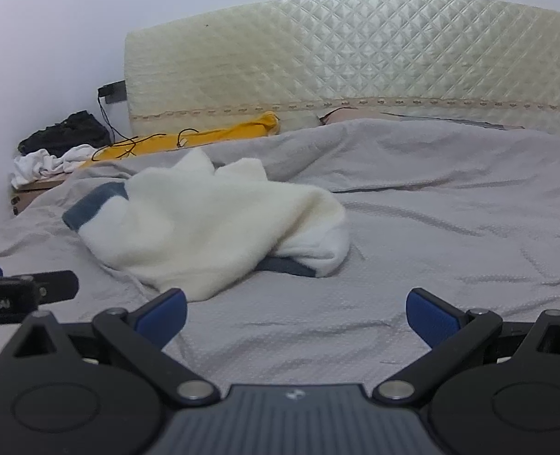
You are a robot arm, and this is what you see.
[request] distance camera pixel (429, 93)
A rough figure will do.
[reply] Around 38 inches.
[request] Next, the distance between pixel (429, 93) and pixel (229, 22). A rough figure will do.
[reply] Around 28 inches.
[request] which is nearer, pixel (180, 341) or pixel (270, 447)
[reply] Pixel (270, 447).
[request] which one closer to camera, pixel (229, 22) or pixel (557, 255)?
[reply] Pixel (557, 255).
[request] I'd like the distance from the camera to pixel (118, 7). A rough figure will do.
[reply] Around 46 inches.
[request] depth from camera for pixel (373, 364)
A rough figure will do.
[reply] Around 11 inches.
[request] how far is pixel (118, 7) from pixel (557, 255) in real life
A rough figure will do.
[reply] Around 67 inches.
